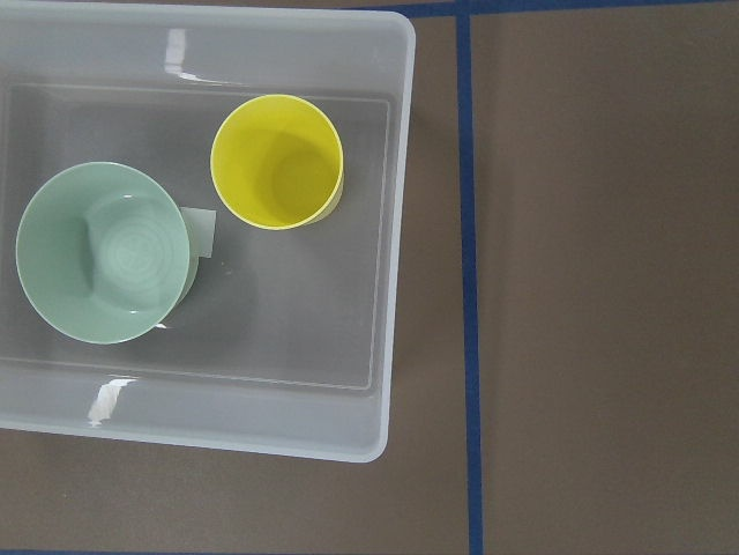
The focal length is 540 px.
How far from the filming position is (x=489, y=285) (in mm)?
379

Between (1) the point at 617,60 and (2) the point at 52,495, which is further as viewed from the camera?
(2) the point at 52,495

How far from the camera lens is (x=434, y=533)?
0.386 meters

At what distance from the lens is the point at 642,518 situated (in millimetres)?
376

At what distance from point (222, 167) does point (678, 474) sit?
36.8 cm

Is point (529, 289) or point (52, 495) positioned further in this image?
point (52, 495)

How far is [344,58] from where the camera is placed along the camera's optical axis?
13.21 inches

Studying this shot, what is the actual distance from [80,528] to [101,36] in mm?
350

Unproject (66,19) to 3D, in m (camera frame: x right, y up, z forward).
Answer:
(-0.173, 0.149, 0.305)

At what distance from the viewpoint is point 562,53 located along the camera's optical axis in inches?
14.68

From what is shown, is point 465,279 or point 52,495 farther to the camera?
point 52,495

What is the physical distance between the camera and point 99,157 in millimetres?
398

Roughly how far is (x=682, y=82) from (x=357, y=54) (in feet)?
0.743

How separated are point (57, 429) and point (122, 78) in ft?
0.817

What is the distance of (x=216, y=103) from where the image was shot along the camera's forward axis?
15.38 inches

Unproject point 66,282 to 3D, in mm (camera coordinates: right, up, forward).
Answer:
(-216, -1, 381)

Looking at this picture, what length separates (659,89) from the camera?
1.210ft

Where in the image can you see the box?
[392, 230]
